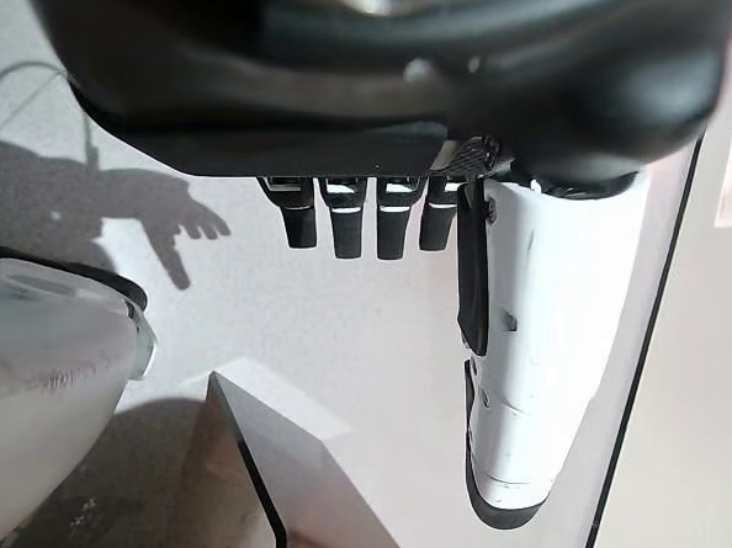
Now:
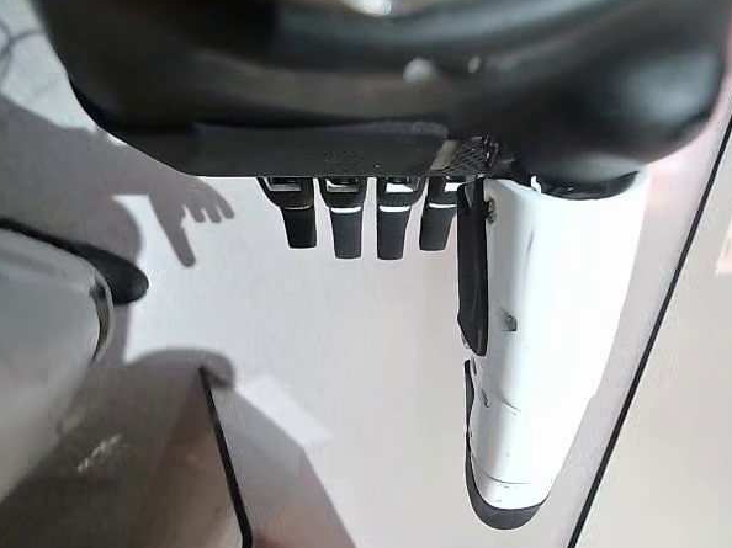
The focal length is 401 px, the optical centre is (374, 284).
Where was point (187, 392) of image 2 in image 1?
[201, 402]
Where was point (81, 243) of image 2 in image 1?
[74, 262]
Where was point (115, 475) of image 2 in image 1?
[137, 493]
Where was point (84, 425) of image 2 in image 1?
[101, 446]
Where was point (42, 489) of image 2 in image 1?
[66, 515]
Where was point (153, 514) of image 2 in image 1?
[180, 527]
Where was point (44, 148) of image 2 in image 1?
[28, 172]
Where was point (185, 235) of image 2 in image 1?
[180, 246]
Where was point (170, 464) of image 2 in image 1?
[192, 477]
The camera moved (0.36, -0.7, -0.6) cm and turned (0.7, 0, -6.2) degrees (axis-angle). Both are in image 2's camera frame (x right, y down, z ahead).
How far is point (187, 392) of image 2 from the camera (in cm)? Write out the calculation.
Same point in image 1: (201, 402)
Lens distortion: small
Corrected for the turn = (201, 402) rotated by (-0.7, 0, 6.2) degrees = (188, 388)
Parallax in y = 388 - 392 = -4 px, too small to triangulate
Depth by eye ≈ 64.6 cm
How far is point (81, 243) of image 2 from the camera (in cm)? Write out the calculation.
Same point in image 1: (74, 262)
Lens distortion: small
Corrected for the turn = (74, 262) rotated by (-0.7, 0, 6.2) degrees = (78, 235)
Parallax in y = 235 - 243 = -8 px, too small to triangulate
Depth by eye ≈ 53.5 cm
